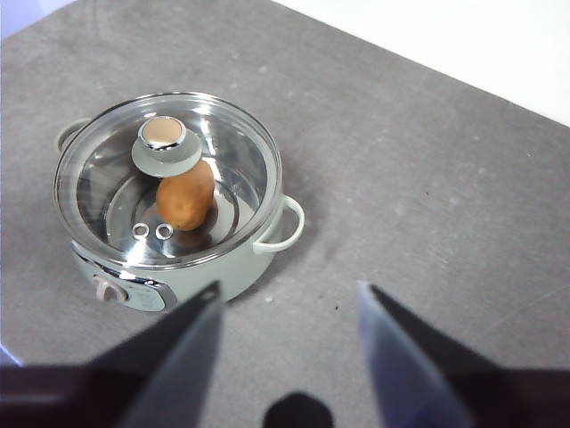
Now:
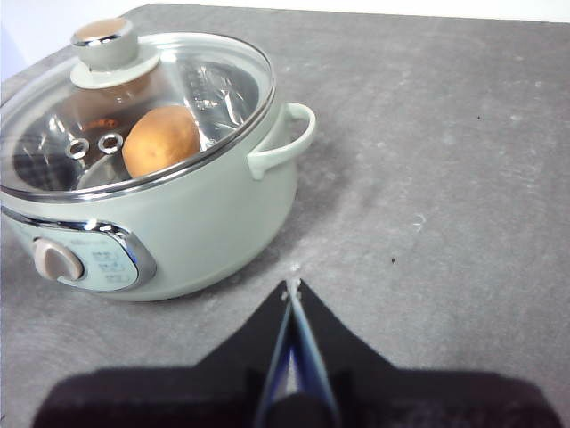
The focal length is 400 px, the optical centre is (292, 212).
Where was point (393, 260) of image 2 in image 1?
[336, 308]
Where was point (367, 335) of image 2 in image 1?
[308, 361]
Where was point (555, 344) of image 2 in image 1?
hidden
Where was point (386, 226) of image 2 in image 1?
[337, 278]
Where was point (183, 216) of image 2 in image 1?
[203, 279]
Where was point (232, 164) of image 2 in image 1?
[243, 251]
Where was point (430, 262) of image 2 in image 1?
[360, 314]
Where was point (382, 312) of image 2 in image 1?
[321, 346]
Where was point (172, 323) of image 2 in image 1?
hidden
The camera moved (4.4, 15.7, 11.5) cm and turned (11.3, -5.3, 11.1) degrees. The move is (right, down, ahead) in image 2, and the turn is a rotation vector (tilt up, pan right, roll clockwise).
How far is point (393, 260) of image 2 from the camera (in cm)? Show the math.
Same point in image 1: (336, 308)
Lens distortion: small
Corrected for the turn = (336, 308) rotated by (-11.3, 5.3, -11.1) degrees = (406, 384)
Shift in y = 384 - 260 = 124 px
Pixels from centre = 384 - 212 = 172 px
Depth = (focal length * move down - pixels from centre * move ahead) / shift = (400 * 15.7 - 172 * 11.5) / 124 = (6280 - 1978) / 124 = 4302 / 124 = 34.7 cm
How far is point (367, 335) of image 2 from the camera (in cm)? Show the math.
Same point in image 1: (308, 361)
Lens distortion: small
Corrected for the turn = (308, 361) rotated by (-11.3, 5.3, -11.1) degrees = (389, 451)
Shift in y = 451 - 335 = 116 px
Pixels from centre = 451 - 212 = 239 px
Depth = (focal length * move down - pixels from centre * move ahead) / shift = (400 * 15.7 - 239 * 11.5) / 116 = (6280 - 2748.5) / 116 = 3531.5 / 116 = 30.4 cm
